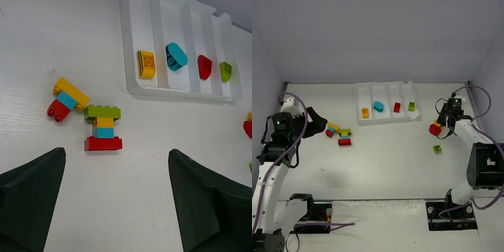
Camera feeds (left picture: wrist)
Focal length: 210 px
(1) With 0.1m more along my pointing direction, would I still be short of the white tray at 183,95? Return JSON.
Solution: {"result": true}
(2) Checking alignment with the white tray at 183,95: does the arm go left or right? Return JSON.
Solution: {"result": "right"}
